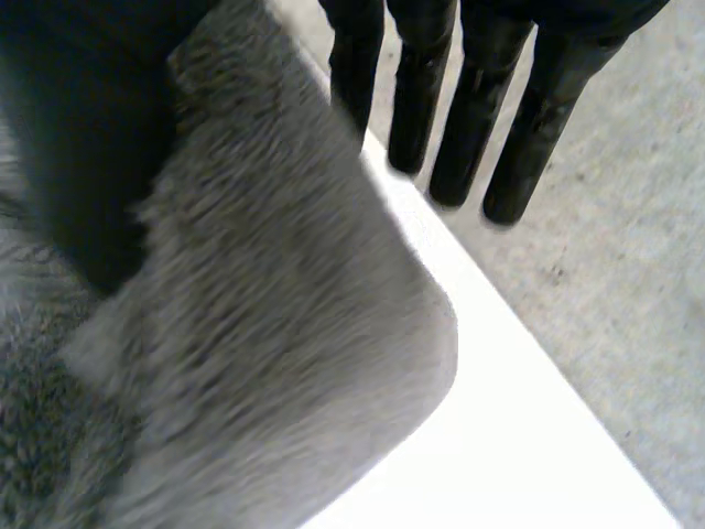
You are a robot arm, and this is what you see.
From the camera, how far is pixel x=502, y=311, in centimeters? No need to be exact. Roughly 53 cm.
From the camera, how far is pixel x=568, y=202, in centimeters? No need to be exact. Roughly 54 cm.
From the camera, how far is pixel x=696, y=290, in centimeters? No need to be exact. Roughly 46 cm.
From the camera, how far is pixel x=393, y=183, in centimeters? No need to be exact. Roughly 57 cm.
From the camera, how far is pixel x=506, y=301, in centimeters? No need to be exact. Roughly 57 cm.
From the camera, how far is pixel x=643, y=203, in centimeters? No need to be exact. Roughly 49 cm.
